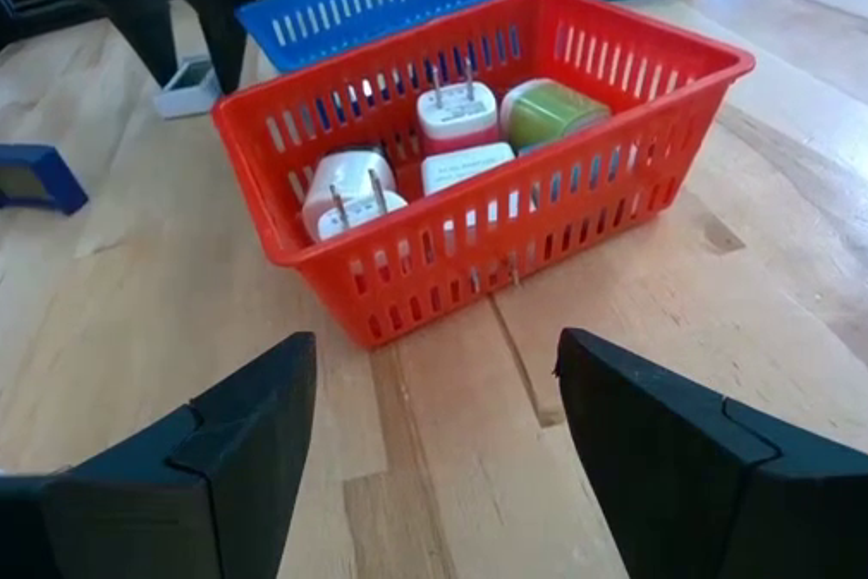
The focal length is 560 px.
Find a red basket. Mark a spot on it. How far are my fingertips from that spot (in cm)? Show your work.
Where the fingertips would meet: at (452, 364), depth: about 10.9 cm
Red basket: at (396, 272), depth: about 16.1 cm
Forward = object depth - fingertip depth = 16.1 - 10.9 = 5.2 cm
Right of the fingertips: about -1.1 cm
Down from the fingertips: about -1.8 cm
Total distance = sqrt(forward^2 + right^2 + down^2) = sqrt(5.2^2 + (-1.1)^2 + (-1.8)^2) = 5.6 cm
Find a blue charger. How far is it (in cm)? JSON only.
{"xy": [23, 176], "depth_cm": 28.5}
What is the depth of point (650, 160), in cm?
17.7
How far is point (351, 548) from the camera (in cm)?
14.4
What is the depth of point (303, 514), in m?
0.152
